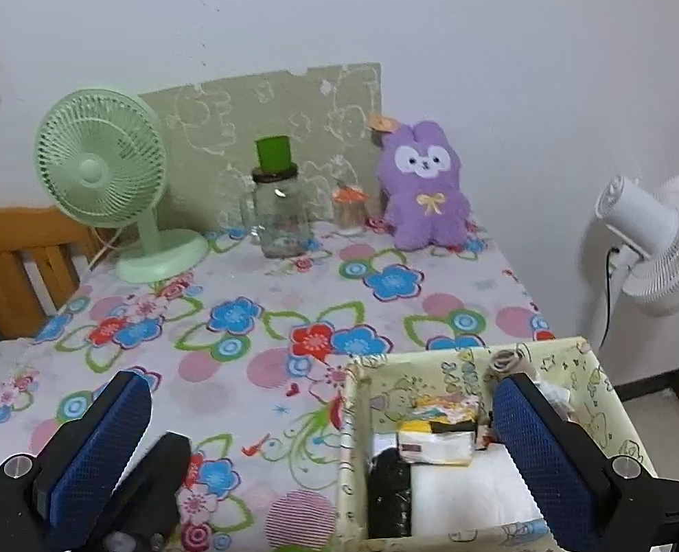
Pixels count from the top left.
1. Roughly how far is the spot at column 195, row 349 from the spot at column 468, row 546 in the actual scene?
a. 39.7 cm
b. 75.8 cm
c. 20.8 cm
a. 39.7 cm
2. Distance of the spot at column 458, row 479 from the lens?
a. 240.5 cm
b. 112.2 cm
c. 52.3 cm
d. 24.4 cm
d. 24.4 cm
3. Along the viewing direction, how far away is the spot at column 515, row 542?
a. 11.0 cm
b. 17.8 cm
b. 17.8 cm
